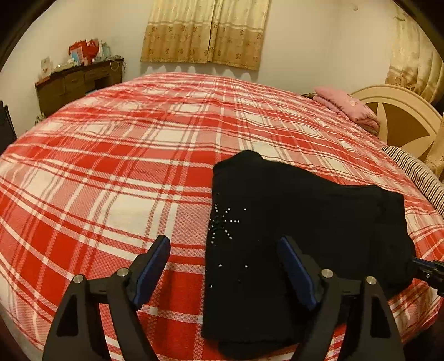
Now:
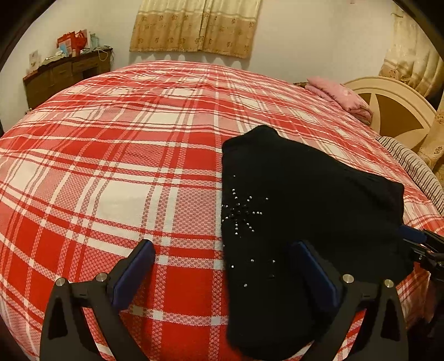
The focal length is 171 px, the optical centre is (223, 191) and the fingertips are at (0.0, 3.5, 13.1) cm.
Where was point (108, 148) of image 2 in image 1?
[118, 164]
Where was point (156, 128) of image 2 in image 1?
[162, 146]
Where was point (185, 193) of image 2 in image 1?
[184, 209]
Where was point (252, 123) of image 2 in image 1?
[253, 141]
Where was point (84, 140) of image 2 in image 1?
[96, 155]
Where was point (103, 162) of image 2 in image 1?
[113, 177]
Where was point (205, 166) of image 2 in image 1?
[203, 184]
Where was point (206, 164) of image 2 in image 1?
[204, 182]
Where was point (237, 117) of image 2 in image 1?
[239, 134]
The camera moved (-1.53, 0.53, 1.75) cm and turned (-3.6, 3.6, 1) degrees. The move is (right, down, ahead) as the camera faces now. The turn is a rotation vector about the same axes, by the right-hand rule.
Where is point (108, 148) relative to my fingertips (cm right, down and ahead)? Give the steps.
Same point in image 1: (118, 164)
Lens distortion: too large to triangulate
Depth by eye ≈ 16.0 cm
Right of the camera ≈ -13.2 cm
Down from the camera ≈ -5.0 cm
From the fingertips = (right, down, depth) − fingertips = (-13.2, -5.0, 16.0) − (0.0, 3.5, 13.1) = (-13.2, -8.5, 2.9) cm
Between the fingers? no
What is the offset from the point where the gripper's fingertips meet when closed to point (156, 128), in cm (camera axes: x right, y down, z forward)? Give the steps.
Same point in image 1: (162, 146)
Lens distortion: too large to triangulate
Depth by eye ≈ 20.5 cm
Right of the camera ≈ -8.9 cm
Down from the camera ≈ -8.4 cm
From the fingertips = (right, down, depth) − fingertips = (-8.9, -8.4, 20.5) − (0.0, 3.5, 13.1) = (-8.9, -11.9, 7.4) cm
Between the fingers? no
